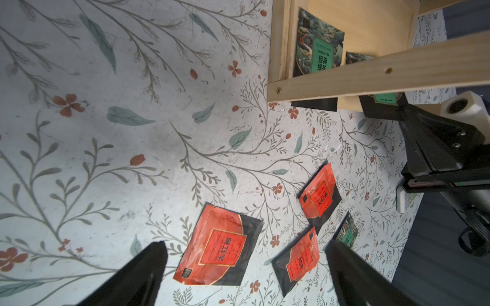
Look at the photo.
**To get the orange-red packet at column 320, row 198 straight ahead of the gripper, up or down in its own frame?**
To aim directly at the orange-red packet at column 320, row 198, the end effector must shift, in its own frame, down.

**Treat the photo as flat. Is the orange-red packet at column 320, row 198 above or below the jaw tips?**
The orange-red packet at column 320, row 198 appears above the jaw tips in the photo.

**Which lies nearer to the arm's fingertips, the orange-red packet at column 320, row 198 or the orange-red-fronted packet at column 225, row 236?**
Between the orange-red packet at column 320, row 198 and the orange-red-fronted packet at column 225, row 236, the end effector is closest to the orange-red-fronted packet.

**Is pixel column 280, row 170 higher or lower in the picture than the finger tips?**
Pixel column 280, row 170 is higher in the picture.

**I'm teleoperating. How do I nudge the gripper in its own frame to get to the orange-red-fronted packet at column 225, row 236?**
Measured from the fingertips in the end effector's frame, the orange-red-fronted packet at column 225, row 236 lies 2.2 cm left, 8.0 cm down and 7.2 cm forward.

